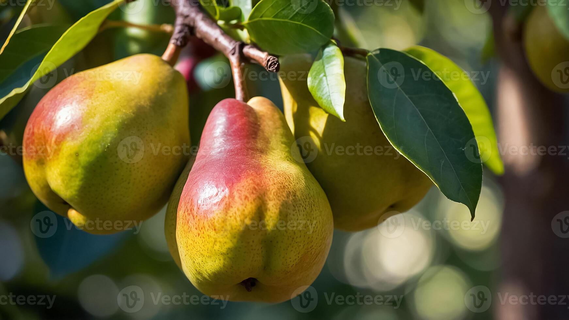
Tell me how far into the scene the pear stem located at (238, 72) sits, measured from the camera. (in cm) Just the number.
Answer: 39.0
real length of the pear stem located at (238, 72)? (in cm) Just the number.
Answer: 2.9
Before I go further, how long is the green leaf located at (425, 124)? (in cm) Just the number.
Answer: 9.0
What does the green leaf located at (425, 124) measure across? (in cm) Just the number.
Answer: 3.8
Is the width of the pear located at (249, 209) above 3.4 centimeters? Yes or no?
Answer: Yes
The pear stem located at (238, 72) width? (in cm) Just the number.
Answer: 0.6
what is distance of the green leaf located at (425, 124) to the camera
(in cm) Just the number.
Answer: 37.7
